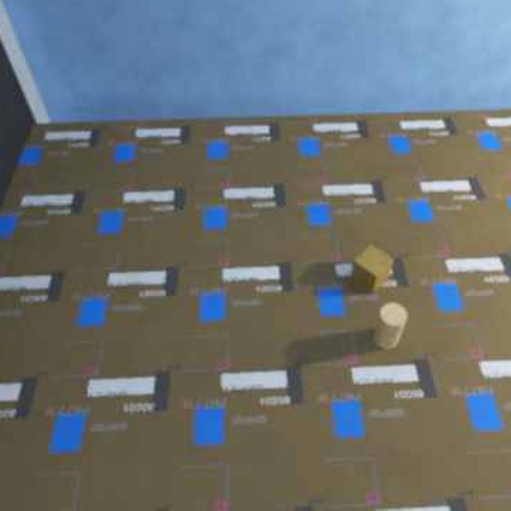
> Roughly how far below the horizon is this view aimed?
about 52°
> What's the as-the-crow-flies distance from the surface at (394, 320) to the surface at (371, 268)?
about 10cm
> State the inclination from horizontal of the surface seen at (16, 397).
about 0°
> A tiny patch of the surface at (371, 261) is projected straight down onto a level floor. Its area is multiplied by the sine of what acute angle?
about 89°
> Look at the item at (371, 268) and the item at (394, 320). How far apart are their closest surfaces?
about 6cm
